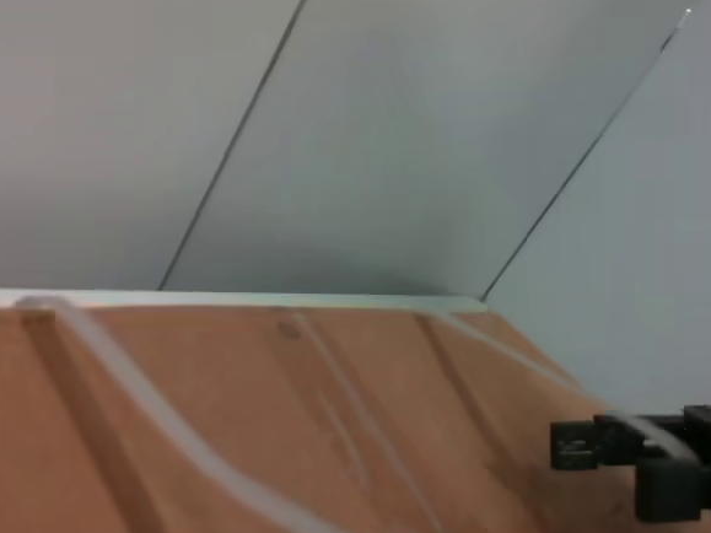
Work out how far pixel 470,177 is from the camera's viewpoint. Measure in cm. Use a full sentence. The z-distance from the camera to pixel 470,177 is 79.4 centimeters.
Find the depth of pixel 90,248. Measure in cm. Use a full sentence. From where the picture was taken, pixel 90,248 is about 65.4 centimeters away.
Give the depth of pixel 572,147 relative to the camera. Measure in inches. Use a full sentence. Pixel 572,147 has a depth from the camera of 32.5 inches.
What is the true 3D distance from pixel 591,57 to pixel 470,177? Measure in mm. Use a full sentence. The straight-line distance between pixel 591,57 and pixel 470,177 is 167 millimeters.
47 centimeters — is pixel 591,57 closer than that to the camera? no
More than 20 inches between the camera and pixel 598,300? yes
